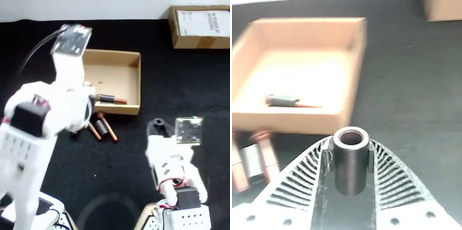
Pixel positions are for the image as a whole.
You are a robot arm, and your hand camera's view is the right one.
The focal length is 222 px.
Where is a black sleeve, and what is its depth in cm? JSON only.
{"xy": [350, 159], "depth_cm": 11.3}
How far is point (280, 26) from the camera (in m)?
0.31
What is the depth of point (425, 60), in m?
0.30
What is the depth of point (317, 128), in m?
0.23
